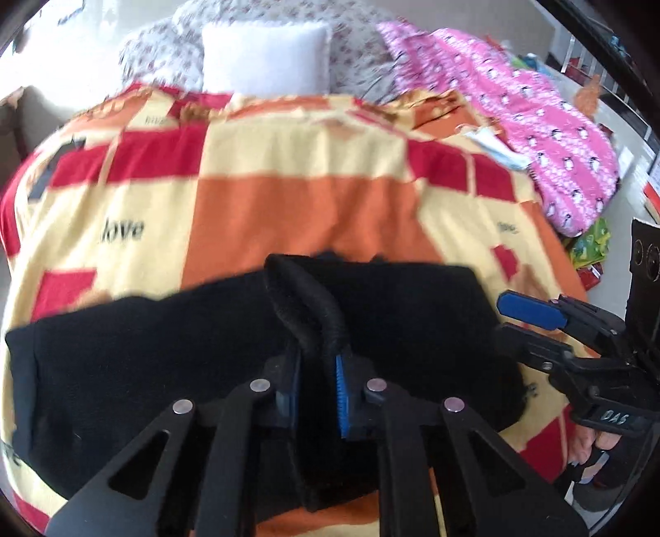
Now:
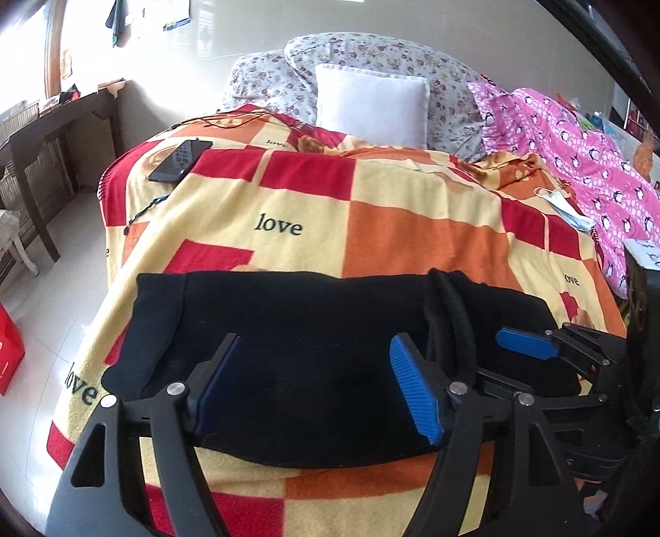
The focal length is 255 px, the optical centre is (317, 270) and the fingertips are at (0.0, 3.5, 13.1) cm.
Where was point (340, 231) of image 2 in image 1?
[184, 221]
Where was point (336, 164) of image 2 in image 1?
[184, 136]
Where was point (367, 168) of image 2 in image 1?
[221, 132]
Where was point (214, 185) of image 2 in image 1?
[65, 196]
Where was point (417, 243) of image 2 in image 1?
[283, 216]
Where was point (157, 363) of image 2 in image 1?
[30, 429]
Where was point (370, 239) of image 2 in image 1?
[221, 223]
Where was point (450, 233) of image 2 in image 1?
[331, 193]
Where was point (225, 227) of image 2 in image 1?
[75, 246]
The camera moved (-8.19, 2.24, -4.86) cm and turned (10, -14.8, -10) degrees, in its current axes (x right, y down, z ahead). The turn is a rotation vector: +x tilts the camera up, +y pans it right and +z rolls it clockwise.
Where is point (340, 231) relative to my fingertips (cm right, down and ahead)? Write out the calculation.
In image 1: (184, 221)
Lens distortion: too large to triangulate
Depth ≈ 28.1 cm
Right of the camera = (x - centre x) × depth / focal length = (340 - 317) × 28.1 / 255 = 2.5 cm
Down from the camera = (y - centre y) × depth / focal length = (231 - 270) × 28.1 / 255 = -4.3 cm
Offset = (right, down, depth) - fingertips = (2.5, -4.3, 28.1) - (0.0, 3.5, 13.1) = (2.5, -7.8, 15.0) cm
Between the fingers? no
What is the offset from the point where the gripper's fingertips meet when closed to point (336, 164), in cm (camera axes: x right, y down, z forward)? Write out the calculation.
In image 1: (184, 136)
Lens distortion: too large to triangulate
Depth ≈ 32.0 cm
Right of the camera ≈ 2.6 cm
Down from the camera ≈ -14.2 cm
Offset = (right, down, depth) - fingertips = (2.6, -14.2, 32.0) - (0.0, 3.5, 13.1) = (2.6, -17.7, 18.9) cm
Between the fingers? no
